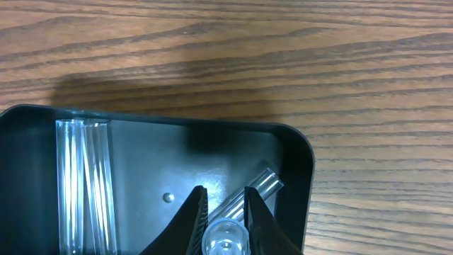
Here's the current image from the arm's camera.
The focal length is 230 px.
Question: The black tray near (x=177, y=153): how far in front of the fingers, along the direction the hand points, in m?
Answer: The black tray near (x=177, y=153) is 0.071m ahead.

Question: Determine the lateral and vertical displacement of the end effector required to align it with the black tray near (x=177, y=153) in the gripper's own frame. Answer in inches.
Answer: Go 1.5in left and 0.9in down.

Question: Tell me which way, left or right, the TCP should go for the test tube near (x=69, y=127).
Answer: Left, no doubt.

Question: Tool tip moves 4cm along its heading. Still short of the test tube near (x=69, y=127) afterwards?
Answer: Yes.

